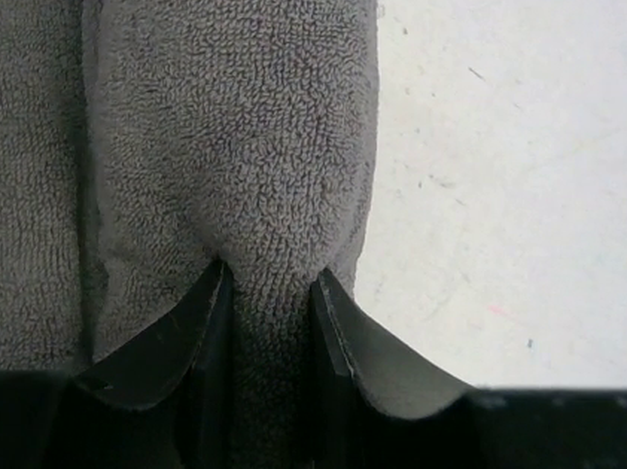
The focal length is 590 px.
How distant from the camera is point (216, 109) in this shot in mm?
130

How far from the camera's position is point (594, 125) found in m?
0.346

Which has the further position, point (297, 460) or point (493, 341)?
point (493, 341)

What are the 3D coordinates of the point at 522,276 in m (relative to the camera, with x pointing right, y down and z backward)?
(0.108, 0.021, -0.312)

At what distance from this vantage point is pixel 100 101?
144mm

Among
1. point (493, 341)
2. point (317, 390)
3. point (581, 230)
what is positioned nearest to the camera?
point (317, 390)

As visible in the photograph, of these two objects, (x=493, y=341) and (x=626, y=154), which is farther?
(x=626, y=154)

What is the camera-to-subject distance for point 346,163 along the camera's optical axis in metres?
0.134

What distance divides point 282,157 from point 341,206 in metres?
0.018

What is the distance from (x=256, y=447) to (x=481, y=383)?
0.643 feet

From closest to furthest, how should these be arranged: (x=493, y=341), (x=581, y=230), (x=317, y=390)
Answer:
(x=317, y=390), (x=493, y=341), (x=581, y=230)

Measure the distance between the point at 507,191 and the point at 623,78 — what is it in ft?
0.434

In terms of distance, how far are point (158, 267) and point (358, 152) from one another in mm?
55

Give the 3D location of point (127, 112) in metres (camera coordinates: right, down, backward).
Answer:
(-0.046, -0.030, -0.139)

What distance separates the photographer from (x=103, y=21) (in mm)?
145

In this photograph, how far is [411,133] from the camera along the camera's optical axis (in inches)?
10.32

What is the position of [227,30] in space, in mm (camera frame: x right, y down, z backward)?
(-20, -46, -130)

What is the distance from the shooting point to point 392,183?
257 mm

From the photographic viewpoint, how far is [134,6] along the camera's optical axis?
136 millimetres

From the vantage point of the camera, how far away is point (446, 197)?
0.906ft

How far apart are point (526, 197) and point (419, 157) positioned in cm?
8.0

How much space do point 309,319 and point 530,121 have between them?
0.756ft

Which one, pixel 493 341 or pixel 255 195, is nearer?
pixel 255 195
